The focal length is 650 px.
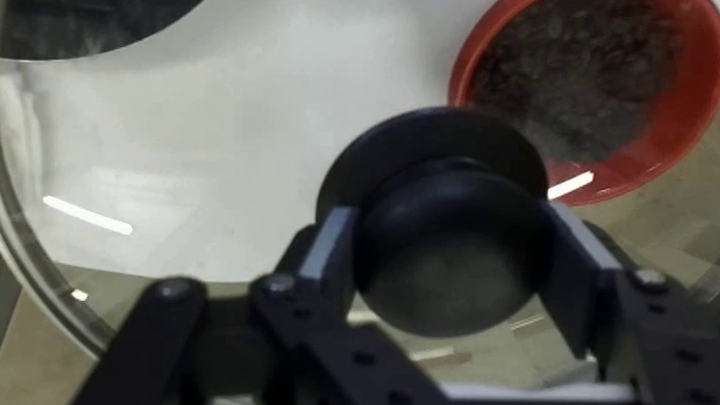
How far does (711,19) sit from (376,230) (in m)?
0.326

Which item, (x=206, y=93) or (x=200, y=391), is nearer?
(x=200, y=391)

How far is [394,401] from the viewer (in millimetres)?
87

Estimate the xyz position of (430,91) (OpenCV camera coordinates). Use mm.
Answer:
(51, -81, 475)

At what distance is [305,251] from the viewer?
139 mm

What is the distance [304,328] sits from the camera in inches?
4.30

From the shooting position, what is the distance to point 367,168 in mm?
166

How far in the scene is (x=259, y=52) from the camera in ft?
1.417

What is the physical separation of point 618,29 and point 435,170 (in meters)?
0.307

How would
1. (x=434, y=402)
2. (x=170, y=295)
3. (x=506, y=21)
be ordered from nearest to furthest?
1. (x=434, y=402)
2. (x=170, y=295)
3. (x=506, y=21)

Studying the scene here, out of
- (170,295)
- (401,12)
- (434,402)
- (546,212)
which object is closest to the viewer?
(434,402)

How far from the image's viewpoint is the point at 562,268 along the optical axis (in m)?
0.153

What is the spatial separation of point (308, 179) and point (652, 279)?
391mm

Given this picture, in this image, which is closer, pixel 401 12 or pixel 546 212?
pixel 546 212

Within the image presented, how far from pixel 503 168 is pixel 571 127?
0.311 meters

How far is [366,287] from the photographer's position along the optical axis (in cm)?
15.9

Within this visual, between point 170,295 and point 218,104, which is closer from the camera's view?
point 170,295

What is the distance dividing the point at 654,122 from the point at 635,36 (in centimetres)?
7.0

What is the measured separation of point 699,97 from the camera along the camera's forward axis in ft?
1.387

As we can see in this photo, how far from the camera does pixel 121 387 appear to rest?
0.302ft

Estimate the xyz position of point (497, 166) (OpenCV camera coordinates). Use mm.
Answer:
(35, -9, 167)

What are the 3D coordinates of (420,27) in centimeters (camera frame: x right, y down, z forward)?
(4.1, -11.9, 44.1)

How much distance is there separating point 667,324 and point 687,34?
0.353m
